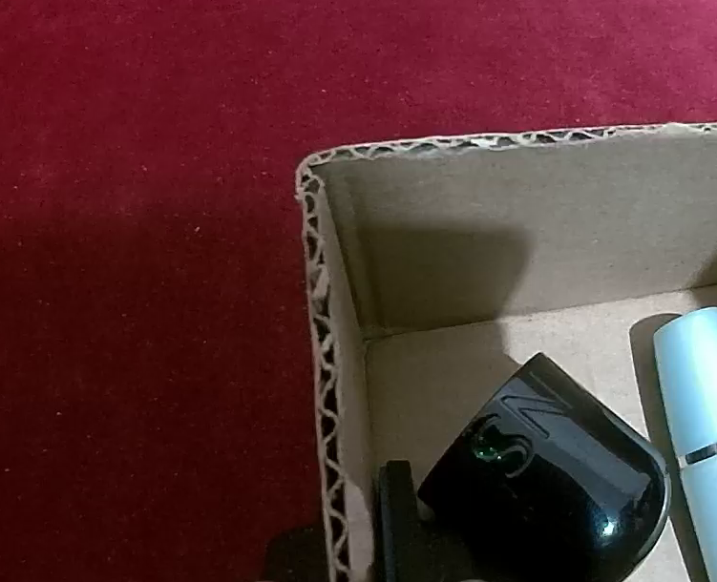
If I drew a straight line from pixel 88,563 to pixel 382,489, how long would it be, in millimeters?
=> 84 mm
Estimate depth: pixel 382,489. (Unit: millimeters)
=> 101 mm
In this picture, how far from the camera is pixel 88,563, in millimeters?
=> 127 mm
